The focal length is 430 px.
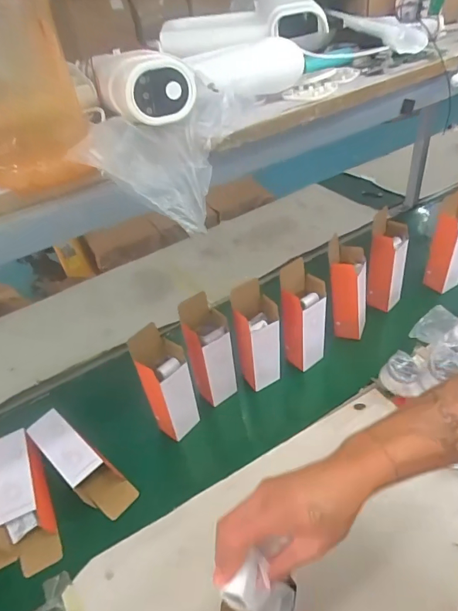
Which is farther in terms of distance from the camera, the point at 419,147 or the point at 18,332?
the point at 419,147

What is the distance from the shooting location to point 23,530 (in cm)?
68.7

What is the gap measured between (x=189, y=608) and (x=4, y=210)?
56.4 cm

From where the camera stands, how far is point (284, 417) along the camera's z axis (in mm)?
963

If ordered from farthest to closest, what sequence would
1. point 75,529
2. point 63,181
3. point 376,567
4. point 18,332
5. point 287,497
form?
point 18,332
point 75,529
point 376,567
point 287,497
point 63,181

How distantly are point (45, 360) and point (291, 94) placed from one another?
0.855 meters

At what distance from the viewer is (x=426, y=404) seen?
0.411 metres

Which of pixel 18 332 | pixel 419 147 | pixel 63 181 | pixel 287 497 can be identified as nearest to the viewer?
pixel 63 181

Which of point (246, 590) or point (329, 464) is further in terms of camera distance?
point (329, 464)

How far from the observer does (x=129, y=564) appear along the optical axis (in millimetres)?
637

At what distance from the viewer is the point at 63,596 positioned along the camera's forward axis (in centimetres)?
62.3

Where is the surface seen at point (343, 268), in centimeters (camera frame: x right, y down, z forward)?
(23.0, -7.4, 85.0)

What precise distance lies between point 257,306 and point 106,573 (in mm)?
489

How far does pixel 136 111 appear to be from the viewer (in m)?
0.362

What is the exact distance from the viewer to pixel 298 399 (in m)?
0.975

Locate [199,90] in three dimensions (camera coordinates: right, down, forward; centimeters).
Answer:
(-2.6, -18.9, 37.3)

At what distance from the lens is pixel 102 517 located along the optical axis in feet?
2.362

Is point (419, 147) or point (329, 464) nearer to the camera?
point (329, 464)

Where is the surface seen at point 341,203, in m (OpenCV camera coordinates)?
(0.369, -0.334, 1.392)

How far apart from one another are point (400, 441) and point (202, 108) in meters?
0.348

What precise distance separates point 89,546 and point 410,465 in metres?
0.552

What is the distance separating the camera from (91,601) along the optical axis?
0.608 metres

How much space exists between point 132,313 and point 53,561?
0.591 meters
